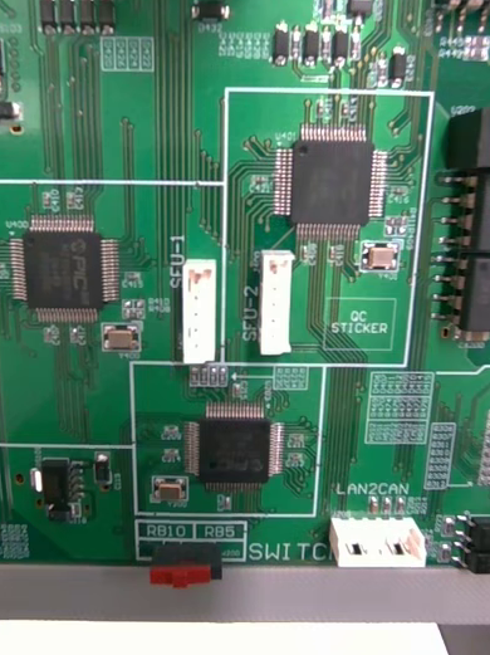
[INFO] point column 308, row 341 depth: 7 cm.
[INFO] distance camera to point column 427, row 156: 6 cm.
[INFO] point column 457, row 71 depth: 6 cm.
[INFO] the green circuit board @ column 104, row 133 distance to camera: 6 cm.
[INFO] point column 457, row 71 / the green circuit board @ column 104, row 133 distance: 4 cm.
